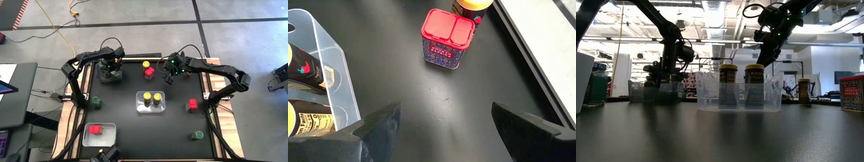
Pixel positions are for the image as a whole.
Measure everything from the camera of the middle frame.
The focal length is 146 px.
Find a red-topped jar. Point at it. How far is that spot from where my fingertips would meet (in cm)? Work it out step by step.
Where the fingertips would meet: at (447, 106), depth ≈ 10.9 cm
Red-topped jar: at (446, 40), depth ≈ 18.8 cm
Ahead = object depth - fingertip depth = 18.8 - 10.9 = 7.9 cm
Right of the fingertips ≈ 0.6 cm
Down from the fingertips ≈ -7.2 cm
Distance = √(ahead² + right² + down²) = √(7.9² + 0.6² + (-7.2)²) = 10.7 cm
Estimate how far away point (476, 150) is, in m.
0.23
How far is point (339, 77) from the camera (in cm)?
20.8
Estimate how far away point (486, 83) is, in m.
0.26
